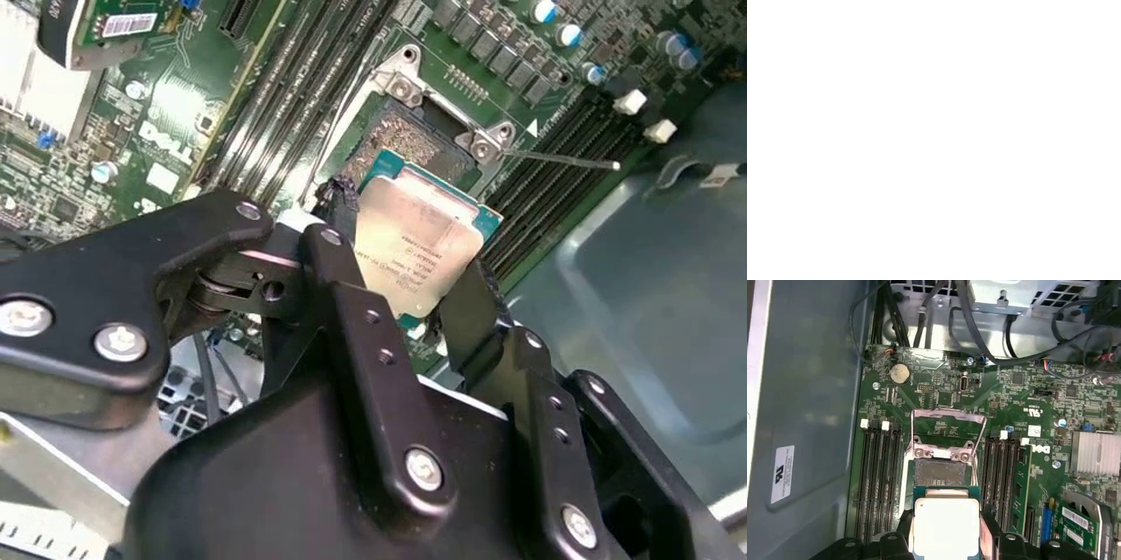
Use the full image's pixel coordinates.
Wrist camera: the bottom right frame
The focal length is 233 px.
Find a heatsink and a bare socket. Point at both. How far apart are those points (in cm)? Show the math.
Heatsink: at (1094, 452), depth: about 23.2 cm
Bare socket: at (937, 470), depth: about 23.6 cm
Gap across the image: about 16.0 cm
Depth gap = 23.6 - 23.2 = 0.4 cm
Straight-line distance = sqrt(gap across the image^2 + depth gap^2) = sqrt(16.0^2 + 0.4^2) = 16.0 cm
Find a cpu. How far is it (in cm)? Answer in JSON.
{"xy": [946, 525], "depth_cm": 14.9}
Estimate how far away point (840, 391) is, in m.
0.200
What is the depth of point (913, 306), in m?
0.263
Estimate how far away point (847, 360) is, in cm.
20.8
